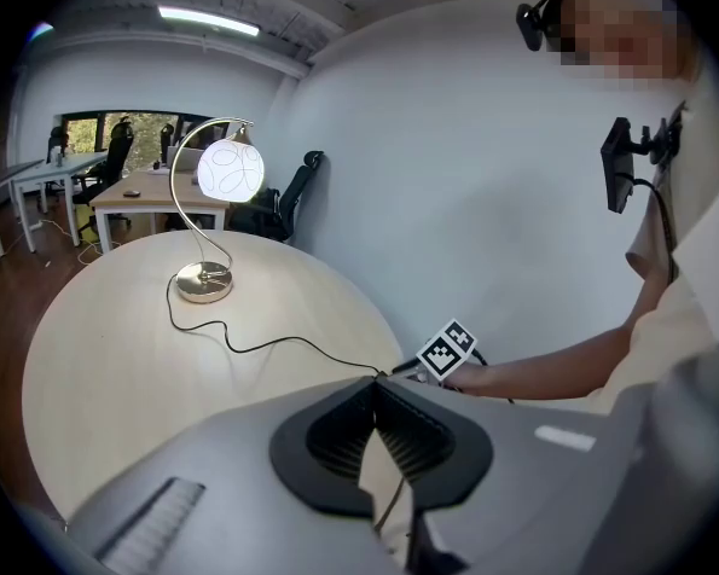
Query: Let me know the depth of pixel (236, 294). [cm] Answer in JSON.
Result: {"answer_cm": 44.2}
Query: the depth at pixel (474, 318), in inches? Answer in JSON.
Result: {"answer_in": 27.1}
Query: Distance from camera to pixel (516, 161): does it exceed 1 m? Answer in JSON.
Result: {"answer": false}
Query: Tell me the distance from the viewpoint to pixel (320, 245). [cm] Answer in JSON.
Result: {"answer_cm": 147.9}
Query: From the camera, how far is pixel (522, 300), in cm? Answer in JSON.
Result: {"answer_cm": 54.9}
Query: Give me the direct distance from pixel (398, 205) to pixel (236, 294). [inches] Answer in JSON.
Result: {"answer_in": 33.9}
